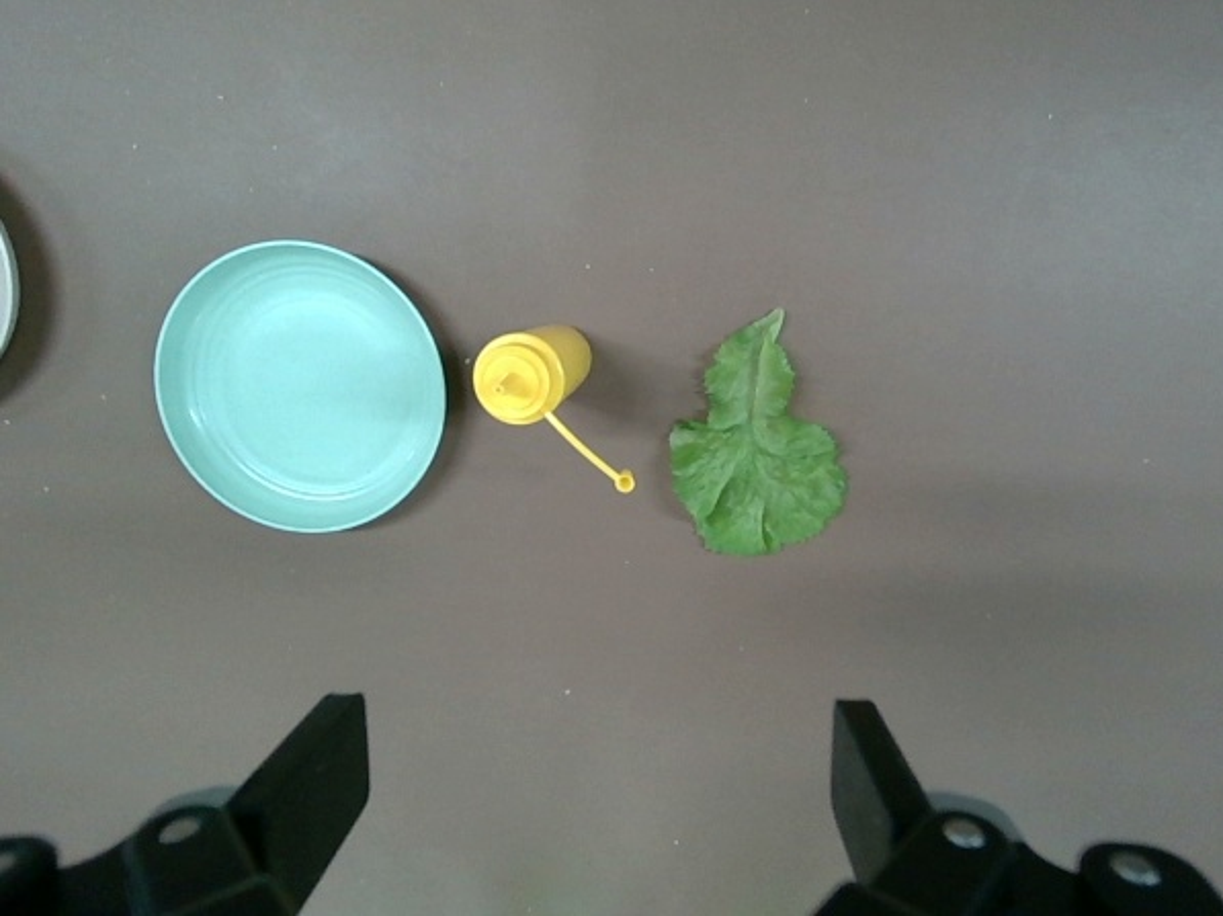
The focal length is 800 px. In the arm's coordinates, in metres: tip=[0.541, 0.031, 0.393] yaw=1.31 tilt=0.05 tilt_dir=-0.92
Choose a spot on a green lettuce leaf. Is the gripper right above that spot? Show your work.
Green lettuce leaf: at (758, 474)
Where the gripper would land: (657, 424)
Gap right in the picture ≈ 0.070 m
Gap up in the picture ≈ -0.034 m
Picture right, in the arm's axes = (cos(yaw), sin(yaw)) = (cos(1.31), sin(1.31)) = (0.258, 0.966)
Picture up, in the arm's axes = (-sin(yaw), cos(yaw)) = (-0.966, 0.258)
Move = gap right * picture right + gap up * picture up = 0.070 * (0.258, 0.966) + (-0.034) * (-0.966, 0.258) = (0.051, 0.059) m
New position = tip + move = (0.541, 0.031) + (0.051, 0.059) = (0.592, 0.090) m
Length of the move = sqrt(0.051^2 + 0.059^2) = 0.078 m
Lined up (within 0.02 m)? 0.078 >= 0.02, so no
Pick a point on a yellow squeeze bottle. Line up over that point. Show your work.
Yellow squeeze bottle: at (525, 371)
Where the gripper would land: (657, 424)
Gap right in the picture ≈ -0.061 m
Gap up in the picture ≈ 0.051 m
Picture right, in the arm's axes = (cos(yaw), sin(yaw)) = (cos(1.31), sin(1.31)) = (0.258, 0.966)
Picture up, in the arm's axes = (-sin(yaw), cos(yaw)) = (-0.966, 0.258)
Move = gap right * picture right + gap up * picture up = -0.061 * (0.258, 0.966) + 0.051 * (-0.966, 0.258) = (-0.065, -0.046) m
New position = tip + move = (0.541, 0.031) + (-0.065, -0.046) = (0.476, -0.015) m
Length of the move = sqrt((-0.065)^2 + (-0.046)^2) = 0.080 m
Lined up to begin with (within 0.02 m)? 0.080 >= 0.02, so no
